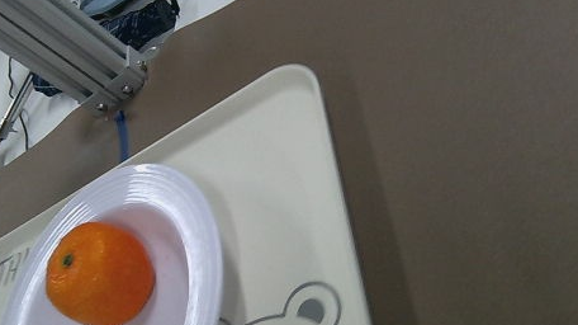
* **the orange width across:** 7.2 centimeters.
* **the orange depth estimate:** 37.9 centimeters.
